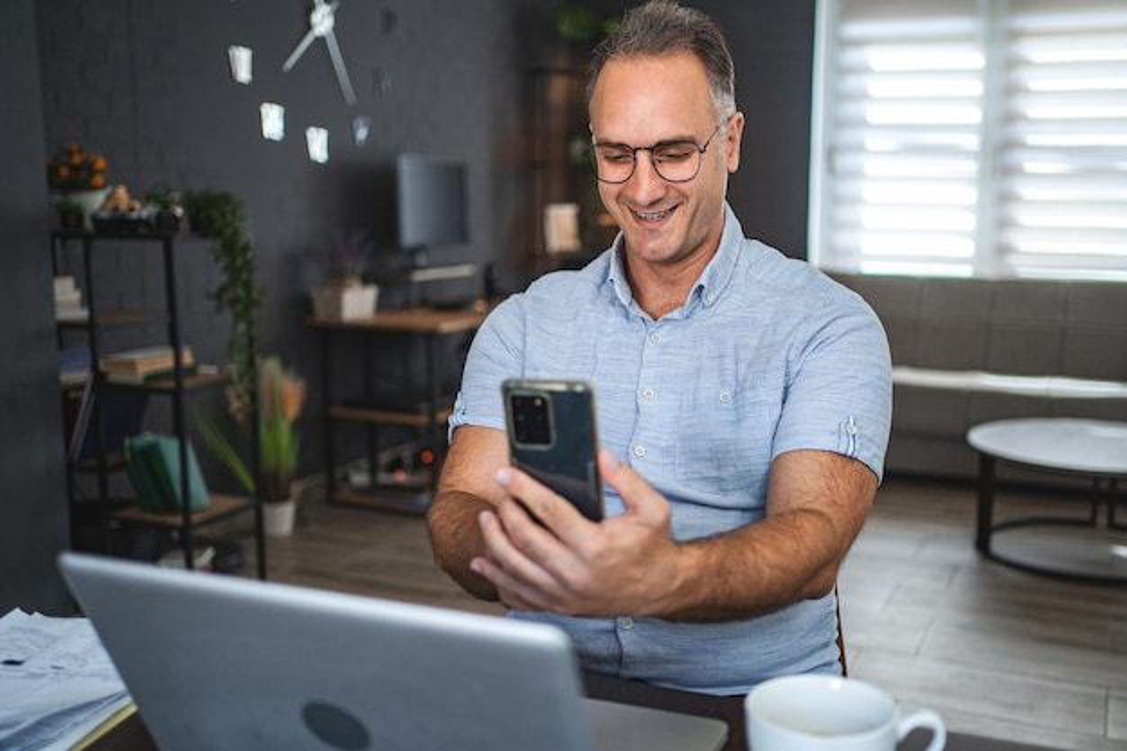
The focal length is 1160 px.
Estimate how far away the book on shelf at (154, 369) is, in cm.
335.1
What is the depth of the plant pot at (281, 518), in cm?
437.5
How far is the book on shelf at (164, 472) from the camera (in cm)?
343.4
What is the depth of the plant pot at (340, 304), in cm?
466.8
